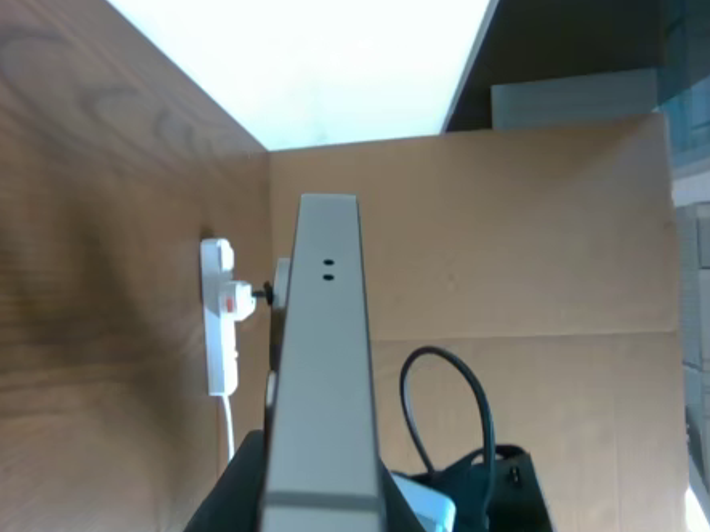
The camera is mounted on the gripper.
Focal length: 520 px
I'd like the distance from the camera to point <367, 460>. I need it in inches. Around 2.9 inches
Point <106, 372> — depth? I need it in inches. Around 16.6 inches
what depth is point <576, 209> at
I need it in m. Around 1.026 meters
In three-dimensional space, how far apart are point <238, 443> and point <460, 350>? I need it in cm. Around 47.9 centimeters
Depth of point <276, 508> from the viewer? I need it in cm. Around 6.5 centimeters
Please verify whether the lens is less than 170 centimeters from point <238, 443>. Yes
